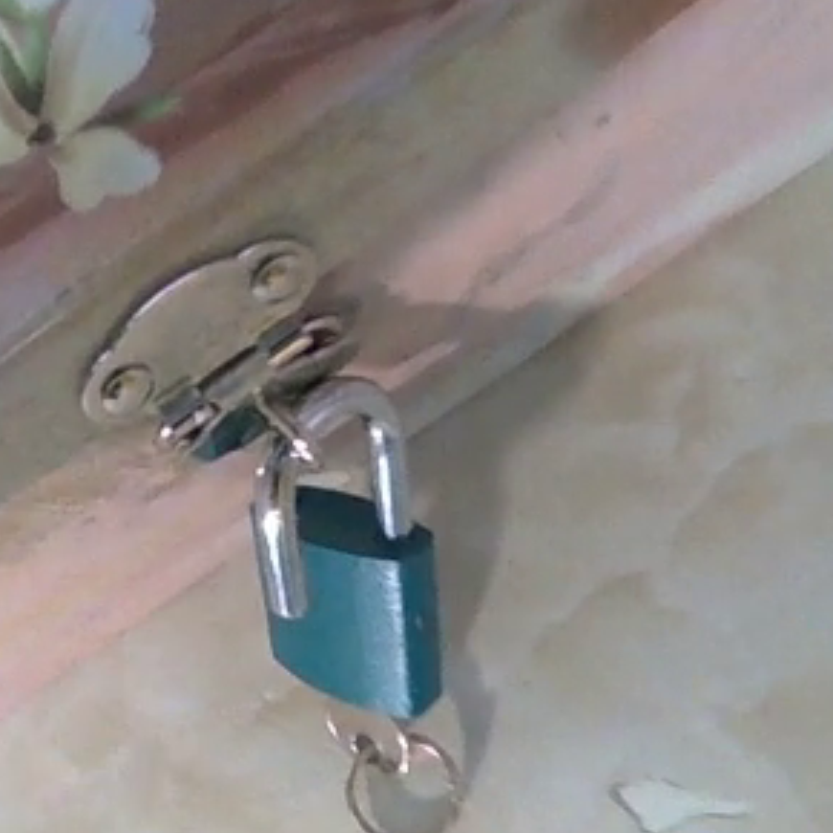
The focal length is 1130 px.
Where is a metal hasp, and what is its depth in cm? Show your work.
Position in the image: (222, 340)
Edges: (127, 424), (318, 272)
Apparent size = sqrt((318 - 127)^2 + (424 - 272)^2) = 244 px
True size: about 2.3 cm
Distance = focal length * true size / apparent size = 1130 * 2.3 / 244 = 10.7 cm
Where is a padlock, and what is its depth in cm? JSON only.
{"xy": [348, 567], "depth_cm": 13.3}
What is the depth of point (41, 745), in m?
0.17
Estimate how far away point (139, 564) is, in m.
0.15
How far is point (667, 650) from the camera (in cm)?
15.3
